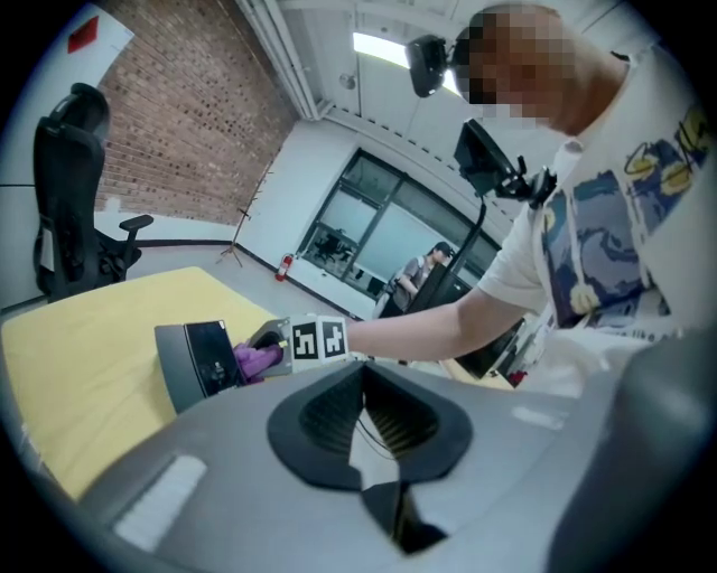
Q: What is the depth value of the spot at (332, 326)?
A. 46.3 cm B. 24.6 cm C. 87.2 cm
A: B. 24.6 cm
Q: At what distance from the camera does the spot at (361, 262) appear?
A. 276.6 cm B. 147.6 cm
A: A. 276.6 cm
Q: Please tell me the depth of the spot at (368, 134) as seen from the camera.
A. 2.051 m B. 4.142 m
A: A. 2.051 m
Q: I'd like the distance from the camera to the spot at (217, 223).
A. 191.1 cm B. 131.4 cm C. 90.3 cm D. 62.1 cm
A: A. 191.1 cm
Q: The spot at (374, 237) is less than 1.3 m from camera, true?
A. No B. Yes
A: A. No
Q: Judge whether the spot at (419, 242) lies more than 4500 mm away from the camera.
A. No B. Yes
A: A. No
